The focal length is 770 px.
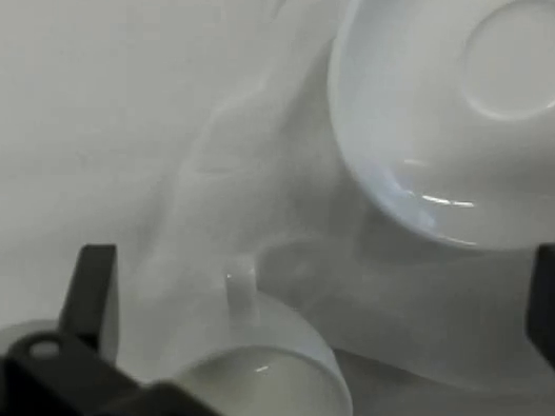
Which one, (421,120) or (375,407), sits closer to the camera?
(421,120)

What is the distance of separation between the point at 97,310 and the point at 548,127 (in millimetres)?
169

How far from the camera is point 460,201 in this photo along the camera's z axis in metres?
0.253

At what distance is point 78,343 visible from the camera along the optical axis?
0.116 metres

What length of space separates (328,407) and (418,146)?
0.278ft

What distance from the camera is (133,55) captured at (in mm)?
230

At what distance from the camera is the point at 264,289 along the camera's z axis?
10.87 inches

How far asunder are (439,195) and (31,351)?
16.6cm

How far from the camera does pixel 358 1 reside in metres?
0.218

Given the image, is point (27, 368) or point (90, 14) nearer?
point (27, 368)

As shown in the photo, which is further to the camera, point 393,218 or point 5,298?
point 5,298

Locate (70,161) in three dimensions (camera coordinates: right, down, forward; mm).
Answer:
(-68, -15, 246)

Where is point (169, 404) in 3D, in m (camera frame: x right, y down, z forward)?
(-0.013, 0.024, 0.095)

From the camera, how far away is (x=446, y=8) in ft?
0.741

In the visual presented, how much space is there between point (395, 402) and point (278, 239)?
89 millimetres

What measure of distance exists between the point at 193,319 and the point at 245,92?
0.089 m

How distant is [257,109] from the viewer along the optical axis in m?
0.243

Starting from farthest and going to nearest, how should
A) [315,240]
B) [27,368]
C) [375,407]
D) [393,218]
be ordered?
1. [375,407]
2. [315,240]
3. [393,218]
4. [27,368]

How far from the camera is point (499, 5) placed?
0.746 feet

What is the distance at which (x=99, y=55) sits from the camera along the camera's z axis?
0.751 feet

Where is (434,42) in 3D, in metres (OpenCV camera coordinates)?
(0.045, -0.048, 0.231)

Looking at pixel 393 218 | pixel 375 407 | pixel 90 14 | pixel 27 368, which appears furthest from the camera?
pixel 375 407
